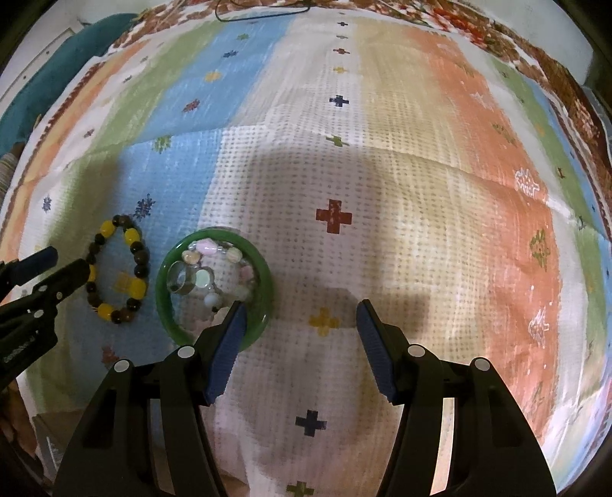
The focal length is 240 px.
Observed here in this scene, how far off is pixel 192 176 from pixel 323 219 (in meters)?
0.099

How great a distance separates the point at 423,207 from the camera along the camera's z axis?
134 millimetres

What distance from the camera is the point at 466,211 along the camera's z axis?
0.135 metres

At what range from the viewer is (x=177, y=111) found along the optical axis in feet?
0.580

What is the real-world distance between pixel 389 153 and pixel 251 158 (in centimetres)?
9.6

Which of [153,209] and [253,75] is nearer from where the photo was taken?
[153,209]

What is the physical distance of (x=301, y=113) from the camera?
162mm

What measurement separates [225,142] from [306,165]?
0.220 ft

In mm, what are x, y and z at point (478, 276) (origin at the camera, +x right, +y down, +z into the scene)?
(113, 17, 123)

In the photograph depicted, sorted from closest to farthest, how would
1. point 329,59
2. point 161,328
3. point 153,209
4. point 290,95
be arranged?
1. point 161,328
2. point 153,209
3. point 290,95
4. point 329,59

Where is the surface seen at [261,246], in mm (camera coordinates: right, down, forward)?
(-24, -2, 130)

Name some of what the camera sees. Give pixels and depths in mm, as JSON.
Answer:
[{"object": "cloth", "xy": [459, 190], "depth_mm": 139}]

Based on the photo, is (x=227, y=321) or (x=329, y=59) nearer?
(x=227, y=321)

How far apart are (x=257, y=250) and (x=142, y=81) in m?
0.330

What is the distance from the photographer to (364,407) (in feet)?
0.334

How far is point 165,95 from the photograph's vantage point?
0.190 meters

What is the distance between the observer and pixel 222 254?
129 millimetres

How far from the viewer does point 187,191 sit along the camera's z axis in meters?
0.145
